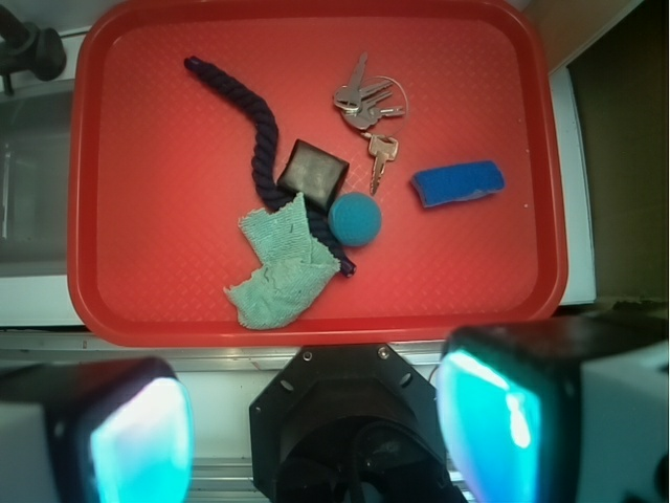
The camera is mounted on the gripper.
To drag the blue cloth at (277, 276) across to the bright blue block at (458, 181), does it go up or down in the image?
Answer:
Up.
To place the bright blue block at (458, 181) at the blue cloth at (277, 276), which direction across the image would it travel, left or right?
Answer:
Left.
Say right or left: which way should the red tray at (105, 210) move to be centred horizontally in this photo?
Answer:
Right.
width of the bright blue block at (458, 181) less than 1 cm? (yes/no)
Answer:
No.
